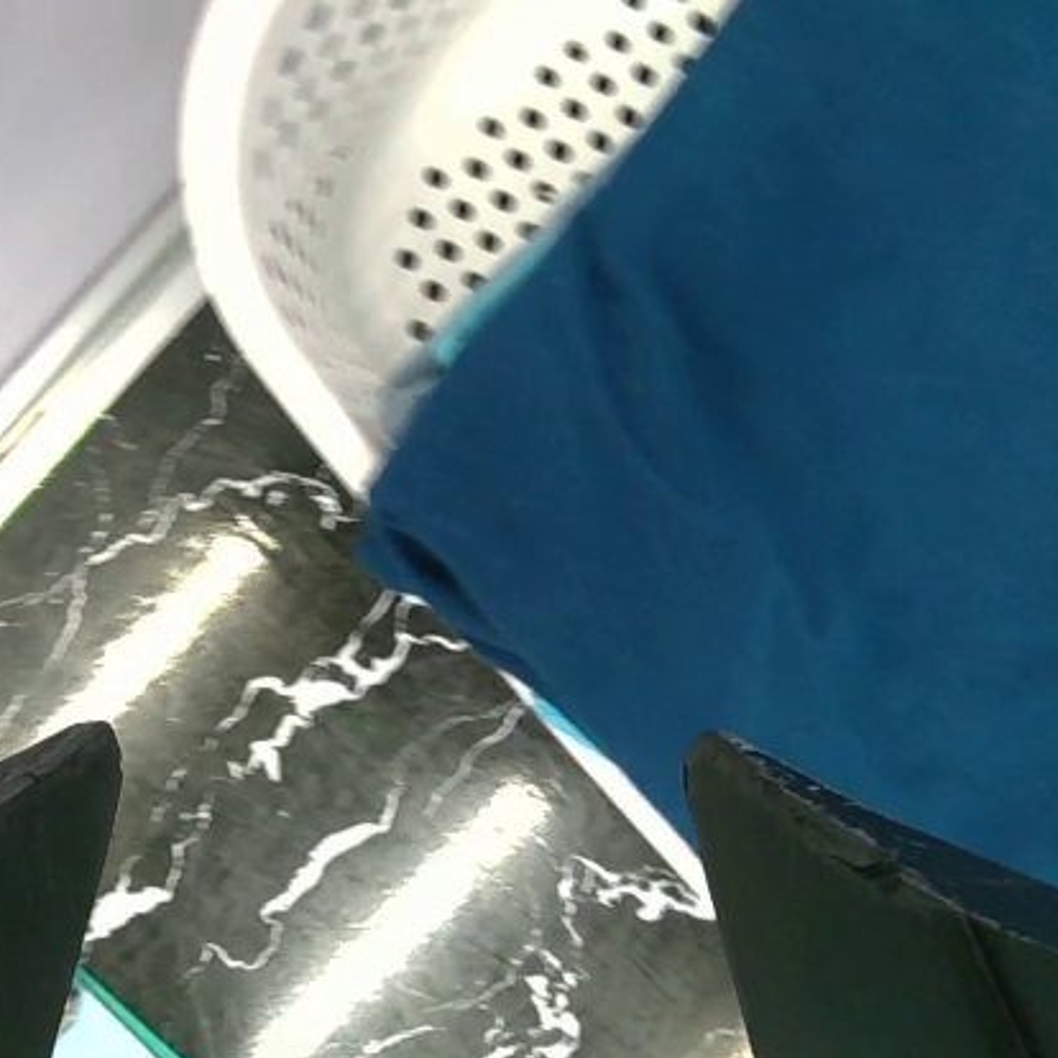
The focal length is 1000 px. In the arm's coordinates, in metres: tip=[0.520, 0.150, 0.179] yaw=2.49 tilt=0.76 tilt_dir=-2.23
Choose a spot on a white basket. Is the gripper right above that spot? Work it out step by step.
White basket: pixel (379, 146)
Spot straight below the gripper: (401, 630)
Error right in the image: about -0.009 m
Error up in the image: about 0.138 m
Image right, in the arm's axes = (cos(yaw), sin(yaw)) = (cos(2.49), sin(2.49)) = (-0.795, 0.606)
Image up, in the arm's axes = (-sin(yaw), cos(yaw)) = (-0.606, -0.795)
Move = error right * image right + error up * image up = -0.009 * (-0.795, 0.606) + 0.138 * (-0.606, -0.795) = (-0.076, -0.115) m
Target = tip + move = (0.520, 0.150) + (-0.076, -0.115) = (0.444, 0.035) m
Distance to move = sqrt((-0.076)^2 + (-0.115)^2) = 0.138 m
Lined up (within 0.02 m)? 0.138 >= 0.02, so no
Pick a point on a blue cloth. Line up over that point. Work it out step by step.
Blue cloth: pixel (829, 461)
Spot straight below the gripper: (401, 630)
Error right in the image: about 0.097 m
Error up in the image: about 0.049 m
Image right, in the arm's axes = (cos(yaw), sin(yaw)) = (cos(2.49), sin(2.49)) = (-0.795, 0.606)
Image up, in the arm's axes = (-sin(yaw), cos(yaw)) = (-0.606, -0.795)
Move = error right * image right + error up * image up = 0.097 * (-0.795, 0.606) + 0.049 * (-0.606, -0.795) = (-0.107, 0.020) m
Target = tip + move = (0.520, 0.150) + (-0.107, 0.020) = (0.413, 0.170) m
Distance to move = sqrt((-0.107)^2 + 0.020^2) = 0.109 m
Lined up already (within 0.02 m)? 0.109 >= 0.02, so no
